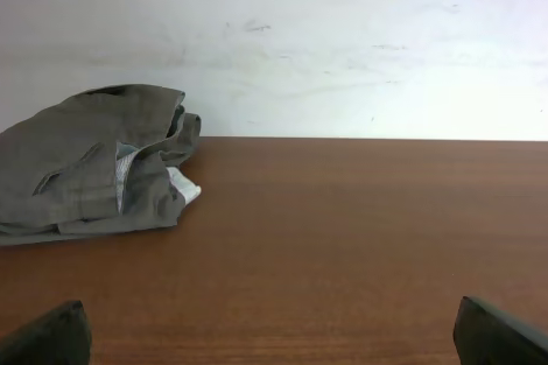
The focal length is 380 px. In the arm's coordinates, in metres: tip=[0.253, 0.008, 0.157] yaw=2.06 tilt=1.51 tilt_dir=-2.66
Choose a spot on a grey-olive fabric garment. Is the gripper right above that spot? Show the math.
Grey-olive fabric garment: pixel (68, 180)
Where the gripper would land: below the image
Offset right in the image ≈ -0.216 m
Offset up in the image ≈ 0.279 m
Image right, in the arm's axes = (cos(yaw), sin(yaw)) = (cos(2.06), sin(2.06)) = (-0.470, 0.883)
Image up, in the arm's axes = (-sin(yaw), cos(yaw)) = (-0.883, -0.470)
Move = offset right × image right + offset up × image up = -0.216 × (-0.470, 0.883) + 0.279 × (-0.883, -0.470) = (-0.145, -0.322) m
New position = tip + move = (0.253, 0.008) + (-0.145, -0.322) = (0.108, -0.314) m
Distance to move = √((-0.145)² + (-0.322)²) = 0.353 m
Lined up (within 0.02 m)? 0.353 ≥ 0.02, so no
